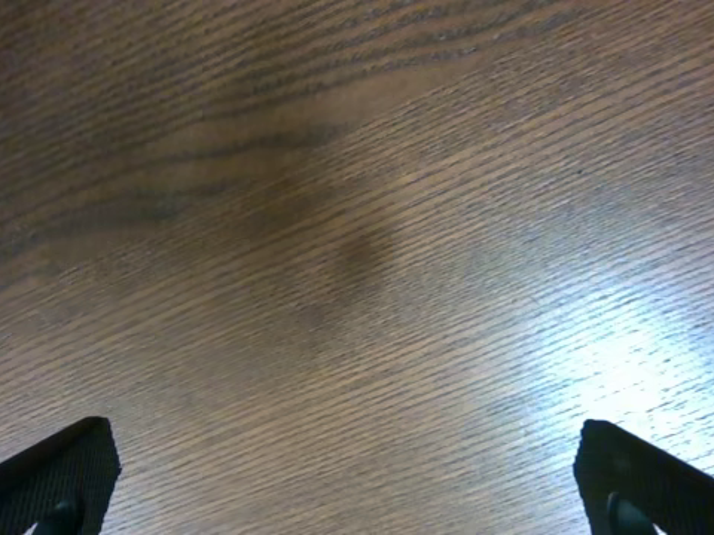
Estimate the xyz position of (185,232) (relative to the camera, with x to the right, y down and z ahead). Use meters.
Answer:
(-0.054, -0.011, 0.149)

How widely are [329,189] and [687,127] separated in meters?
0.106

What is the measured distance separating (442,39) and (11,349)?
0.169 meters

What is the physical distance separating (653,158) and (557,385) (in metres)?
0.075

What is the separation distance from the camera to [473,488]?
0.540ft

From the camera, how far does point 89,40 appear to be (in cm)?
13.8

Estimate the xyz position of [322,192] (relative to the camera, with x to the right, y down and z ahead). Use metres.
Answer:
(-0.011, -0.023, 0.146)

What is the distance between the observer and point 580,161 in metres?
0.144

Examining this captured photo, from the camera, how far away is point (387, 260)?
150 mm

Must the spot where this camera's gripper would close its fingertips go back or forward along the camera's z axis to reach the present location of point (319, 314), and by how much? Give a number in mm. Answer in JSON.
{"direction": "forward", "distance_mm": 59}

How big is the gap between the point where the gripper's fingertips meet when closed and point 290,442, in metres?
0.074

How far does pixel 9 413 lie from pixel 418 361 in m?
0.141

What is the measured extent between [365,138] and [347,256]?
0.036m

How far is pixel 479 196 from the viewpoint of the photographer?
0.146m

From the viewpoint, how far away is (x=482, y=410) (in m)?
0.159

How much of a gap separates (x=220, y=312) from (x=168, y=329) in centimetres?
1.8

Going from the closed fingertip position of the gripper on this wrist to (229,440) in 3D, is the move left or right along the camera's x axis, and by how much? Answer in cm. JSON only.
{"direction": "left", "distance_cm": 4.0}

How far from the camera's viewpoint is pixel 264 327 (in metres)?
0.154

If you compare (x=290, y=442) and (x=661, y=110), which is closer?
(x=661, y=110)

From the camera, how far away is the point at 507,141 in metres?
0.143

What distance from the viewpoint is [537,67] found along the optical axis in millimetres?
139

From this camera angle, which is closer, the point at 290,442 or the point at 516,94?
the point at 516,94

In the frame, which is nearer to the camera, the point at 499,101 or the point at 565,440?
the point at 499,101

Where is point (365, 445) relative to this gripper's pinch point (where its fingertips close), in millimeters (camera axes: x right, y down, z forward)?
(6, 25, 67)

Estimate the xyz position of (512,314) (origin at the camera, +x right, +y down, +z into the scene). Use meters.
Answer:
(0.049, 0.015, 0.153)
